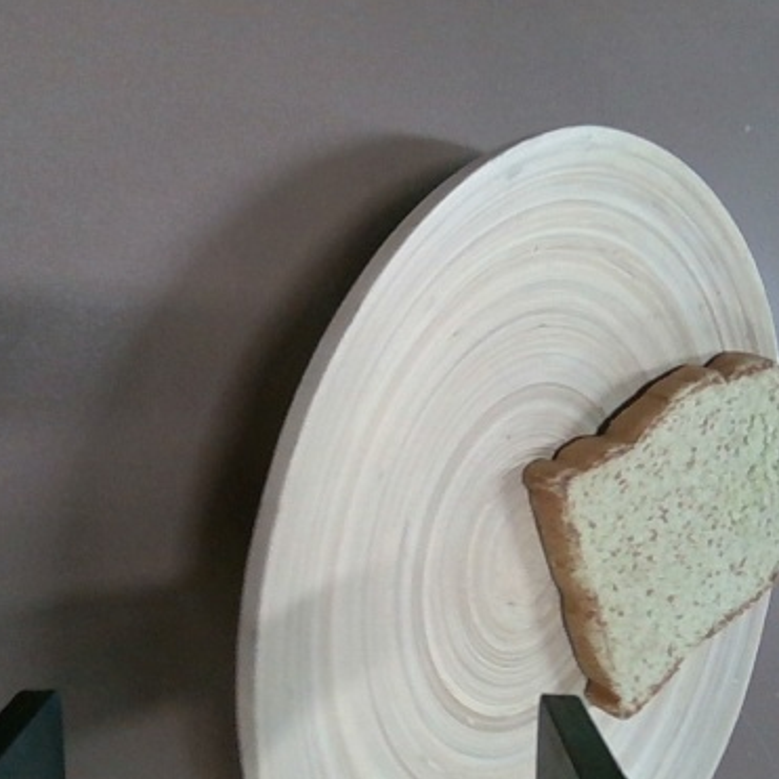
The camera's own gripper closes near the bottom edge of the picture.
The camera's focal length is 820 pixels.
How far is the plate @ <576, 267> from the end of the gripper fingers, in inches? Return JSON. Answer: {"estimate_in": 7.9}
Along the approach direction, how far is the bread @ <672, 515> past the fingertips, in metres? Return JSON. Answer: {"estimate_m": 0.169}
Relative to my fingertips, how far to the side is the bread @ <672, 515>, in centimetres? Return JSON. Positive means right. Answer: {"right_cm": 14.1}
